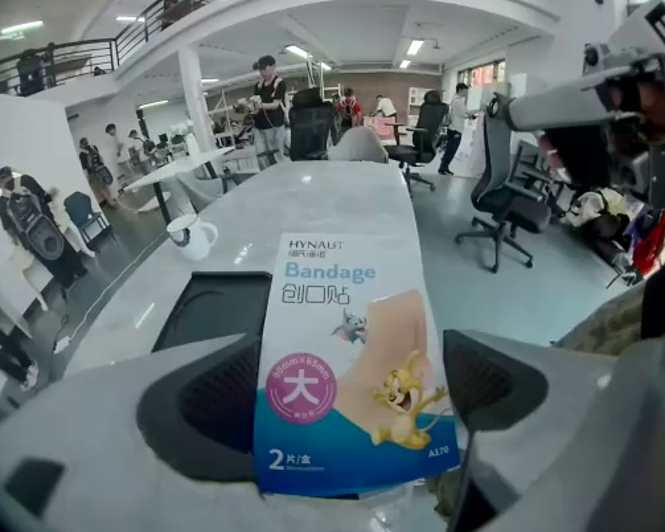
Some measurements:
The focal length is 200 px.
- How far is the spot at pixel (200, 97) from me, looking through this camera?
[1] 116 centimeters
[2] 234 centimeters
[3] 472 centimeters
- 2
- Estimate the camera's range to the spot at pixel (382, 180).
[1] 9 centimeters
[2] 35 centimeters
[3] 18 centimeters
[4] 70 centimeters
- 4
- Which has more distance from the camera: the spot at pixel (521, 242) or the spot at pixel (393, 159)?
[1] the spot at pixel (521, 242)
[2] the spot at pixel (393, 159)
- 2
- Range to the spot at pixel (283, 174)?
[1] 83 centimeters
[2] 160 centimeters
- 1
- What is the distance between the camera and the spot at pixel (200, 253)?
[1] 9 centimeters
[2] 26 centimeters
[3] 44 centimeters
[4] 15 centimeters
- 3
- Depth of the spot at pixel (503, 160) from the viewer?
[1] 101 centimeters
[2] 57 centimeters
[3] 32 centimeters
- 1
